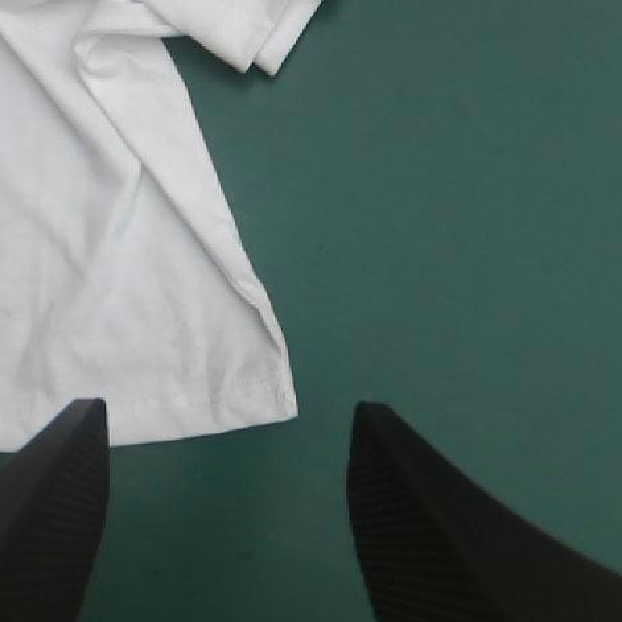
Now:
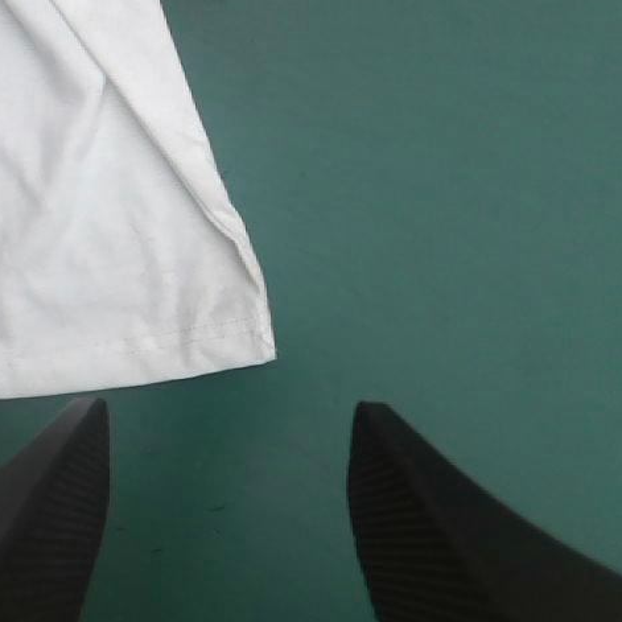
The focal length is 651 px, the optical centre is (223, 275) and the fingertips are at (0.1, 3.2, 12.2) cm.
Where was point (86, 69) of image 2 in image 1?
[124, 158]
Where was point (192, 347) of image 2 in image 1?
[221, 405]
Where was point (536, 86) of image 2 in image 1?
[540, 168]
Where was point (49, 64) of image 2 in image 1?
[92, 153]
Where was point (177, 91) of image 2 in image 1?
[205, 176]
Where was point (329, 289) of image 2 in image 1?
[346, 352]
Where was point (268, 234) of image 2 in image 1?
[289, 303]
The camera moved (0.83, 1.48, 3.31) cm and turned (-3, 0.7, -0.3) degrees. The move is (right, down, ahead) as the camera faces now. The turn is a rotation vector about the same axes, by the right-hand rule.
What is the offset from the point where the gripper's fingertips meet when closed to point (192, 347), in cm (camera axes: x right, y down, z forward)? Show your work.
Same point in image 1: (221, 405)
Lens distortion: small
With the camera's turn undone = (221, 405) rotated by (3, -0.7, 0.3) degrees = (213, 370)
Disparity in y = 370 - 347 = 23 px
Pixels from centre = 370 - 275 = 95 px
Depth = (focal length × move down - pixels from centre × move ahead) / disparity = (651 × 1.48 - 95 × 3.31) / 23 = (963.48 - 314.45) / 23 = 649.03 / 23 = 28.2 cm
Right of the camera = (x - centre x) × depth / focal length = (192 - 223) × 28.2 / 651 = -1.3 cm
Down from the camera = (y - centre y) × depth / focal length = (347 - 275) × 28.2 / 651 = 3.1 cm
From the fingertips = (right, down, depth) - fingertips = (-1.3, 3.1, 28.2) - (0.1, 3.2, 12.2) = (-1.4, -0.1, 16.0) cm
Would the fingertips close on that exact spot? no
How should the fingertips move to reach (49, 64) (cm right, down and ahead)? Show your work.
Same point in image 1: (92, 153)
Lens distortion: small
With the camera's turn undone = (92, 153) rotated by (3, -0.7, 0.3) degrees = (83, 116)
Disparity in y = 116 - 64 = 52 px
Pixels from centre = 116 - 275 = -159 px
Depth = (focal length × move down - pixels from centre × move ahead) / disparity = (651 × 1.48 - (-159) × 3.31) / 52 = (963.48 - (-526.29)) / 52 = 1489.77 / 52 = 28.6 cm
Right of the camera = (x - centre x) × depth / focal length = (49 - 223) × 28.6 / 651 = -7.6 cm
Down from the camera = (y - centre y) × depth / focal length = (64 - 275) × 28.6 / 651 = -9.3 cm
From the fingertips = (right, down, depth) - fingertips = (-7.6, -9.3, 28.6) - (0.1, 3.2, 12.2) = (-7.7, -12.5, 16.4) cm
Would the fingertips close on that exact spot? no
